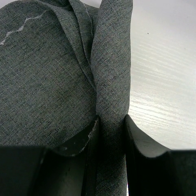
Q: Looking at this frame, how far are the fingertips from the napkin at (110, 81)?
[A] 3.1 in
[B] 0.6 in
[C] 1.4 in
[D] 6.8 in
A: C
